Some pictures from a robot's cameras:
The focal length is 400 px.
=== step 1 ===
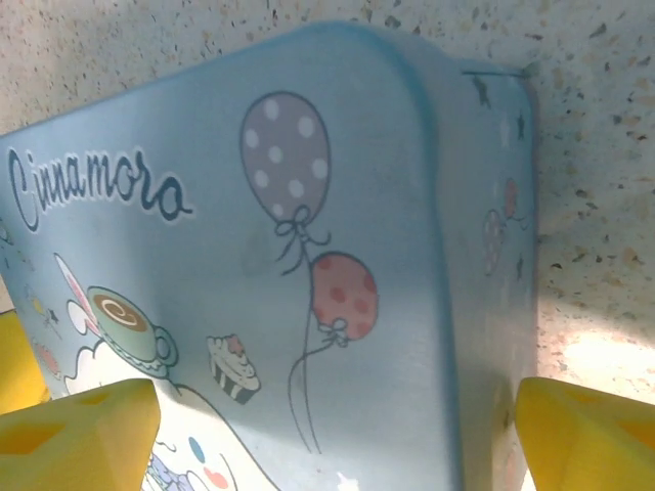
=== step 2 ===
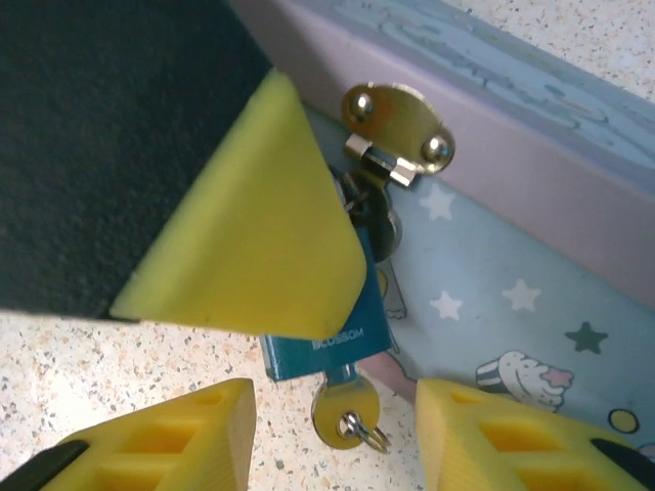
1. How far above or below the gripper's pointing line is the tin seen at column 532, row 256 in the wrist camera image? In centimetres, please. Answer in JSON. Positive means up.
{"up_cm": 3.8}
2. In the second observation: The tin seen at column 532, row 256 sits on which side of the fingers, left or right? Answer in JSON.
{"answer": "right"}
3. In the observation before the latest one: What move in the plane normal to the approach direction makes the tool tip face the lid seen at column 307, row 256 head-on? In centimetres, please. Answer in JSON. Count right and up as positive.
{"right_cm": -0.5, "up_cm": 4.4}
